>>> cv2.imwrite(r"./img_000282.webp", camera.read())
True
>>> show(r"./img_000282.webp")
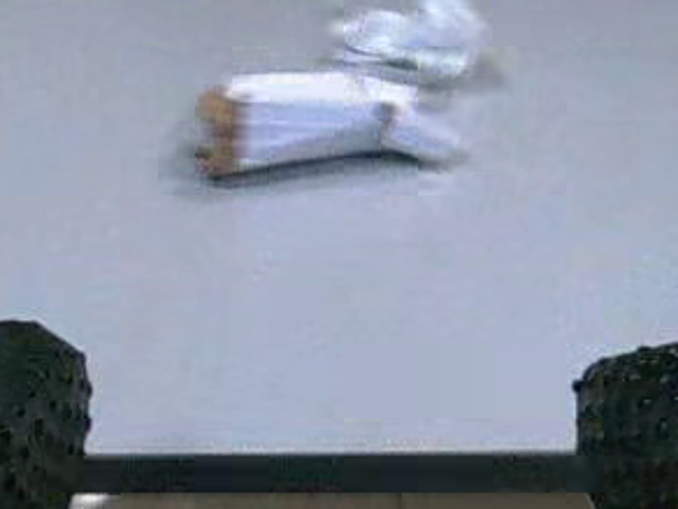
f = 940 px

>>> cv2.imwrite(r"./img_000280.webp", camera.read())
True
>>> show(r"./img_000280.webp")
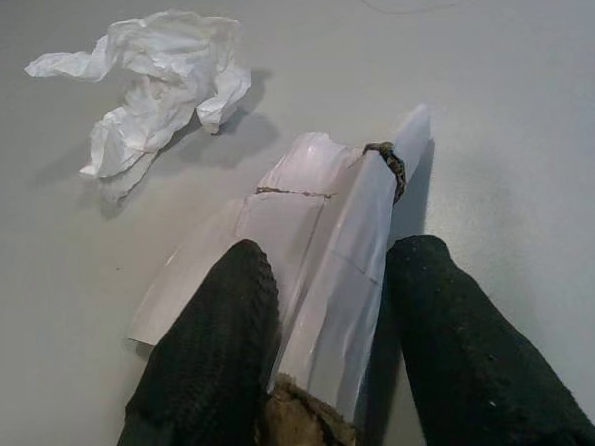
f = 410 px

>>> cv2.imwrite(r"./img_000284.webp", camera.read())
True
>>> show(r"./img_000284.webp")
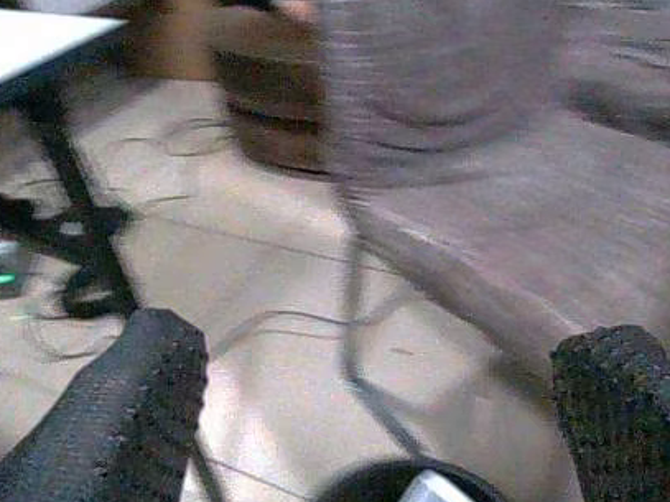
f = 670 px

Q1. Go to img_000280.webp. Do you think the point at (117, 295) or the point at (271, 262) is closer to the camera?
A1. The point at (271, 262)

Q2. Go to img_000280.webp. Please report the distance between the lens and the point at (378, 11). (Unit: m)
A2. 0.171 m

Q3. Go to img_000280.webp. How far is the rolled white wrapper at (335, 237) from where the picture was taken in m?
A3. 0.087 m

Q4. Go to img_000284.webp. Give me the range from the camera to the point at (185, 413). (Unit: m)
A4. 0.091 m

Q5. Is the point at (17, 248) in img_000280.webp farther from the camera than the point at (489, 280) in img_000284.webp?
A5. No

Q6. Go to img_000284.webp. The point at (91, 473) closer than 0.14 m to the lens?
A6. Yes

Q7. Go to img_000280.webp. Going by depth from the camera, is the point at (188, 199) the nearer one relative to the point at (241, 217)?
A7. No

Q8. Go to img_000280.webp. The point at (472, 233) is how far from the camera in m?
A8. 0.107 m

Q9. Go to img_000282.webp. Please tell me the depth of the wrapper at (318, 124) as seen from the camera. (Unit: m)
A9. 0.334 m

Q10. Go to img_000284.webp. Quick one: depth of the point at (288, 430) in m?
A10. 1.012 m

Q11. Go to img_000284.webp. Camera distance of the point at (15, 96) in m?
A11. 0.508 m

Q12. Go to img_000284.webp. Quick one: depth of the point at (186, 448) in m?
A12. 0.092 m

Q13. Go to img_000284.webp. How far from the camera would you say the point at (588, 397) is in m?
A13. 0.092 m

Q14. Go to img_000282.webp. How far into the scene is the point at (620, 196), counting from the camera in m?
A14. 0.334 m

